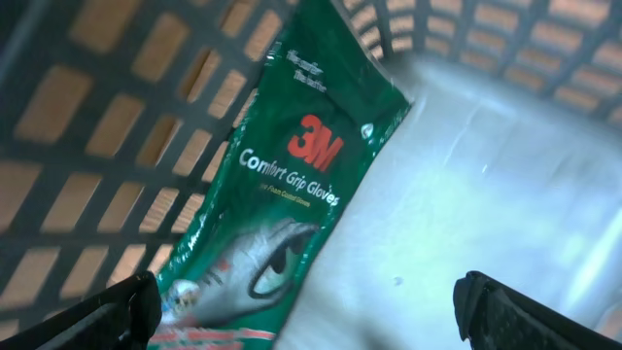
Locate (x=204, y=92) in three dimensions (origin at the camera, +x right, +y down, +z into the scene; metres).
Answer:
(-0.052, -0.040, 0.151)

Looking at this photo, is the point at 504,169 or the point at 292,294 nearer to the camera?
the point at 504,169

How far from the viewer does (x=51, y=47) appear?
9.5 centimetres

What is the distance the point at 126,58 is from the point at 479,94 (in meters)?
0.243

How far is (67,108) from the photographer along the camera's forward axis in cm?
10.7

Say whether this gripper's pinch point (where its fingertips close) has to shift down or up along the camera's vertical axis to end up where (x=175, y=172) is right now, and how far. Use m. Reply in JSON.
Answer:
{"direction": "up", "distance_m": 0.035}

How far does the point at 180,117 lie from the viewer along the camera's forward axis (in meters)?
0.147

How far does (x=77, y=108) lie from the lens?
0.360 feet

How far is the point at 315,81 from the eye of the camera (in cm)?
19.7

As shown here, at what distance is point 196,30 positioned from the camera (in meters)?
0.131

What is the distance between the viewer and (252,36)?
155 millimetres

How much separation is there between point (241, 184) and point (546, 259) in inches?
8.70

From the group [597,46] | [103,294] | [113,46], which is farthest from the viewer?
[597,46]

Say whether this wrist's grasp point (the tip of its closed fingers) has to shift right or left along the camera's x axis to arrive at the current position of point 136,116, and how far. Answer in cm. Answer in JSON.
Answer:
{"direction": "left", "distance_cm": 7.1}

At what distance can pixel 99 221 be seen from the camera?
140 millimetres

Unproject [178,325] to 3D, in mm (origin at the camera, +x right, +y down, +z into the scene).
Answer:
(-87, 97, 203)

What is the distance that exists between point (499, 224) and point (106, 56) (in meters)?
0.261

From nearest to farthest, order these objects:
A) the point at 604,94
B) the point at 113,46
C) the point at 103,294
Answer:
1. the point at 103,294
2. the point at 113,46
3. the point at 604,94

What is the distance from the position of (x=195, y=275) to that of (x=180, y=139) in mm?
93

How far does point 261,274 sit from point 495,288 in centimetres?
18.3

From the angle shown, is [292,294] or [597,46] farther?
[292,294]

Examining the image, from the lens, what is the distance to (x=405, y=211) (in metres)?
0.260

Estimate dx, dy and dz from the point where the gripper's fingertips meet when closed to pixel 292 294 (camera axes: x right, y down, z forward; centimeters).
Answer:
(-1.6, 6.7, 17.2)

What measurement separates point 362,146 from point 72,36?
20.3 centimetres

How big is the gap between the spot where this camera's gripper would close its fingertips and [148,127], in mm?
98

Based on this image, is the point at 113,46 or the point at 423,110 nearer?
the point at 113,46

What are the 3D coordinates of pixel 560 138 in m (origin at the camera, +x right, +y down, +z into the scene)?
(0.181, -0.027, 0.228)
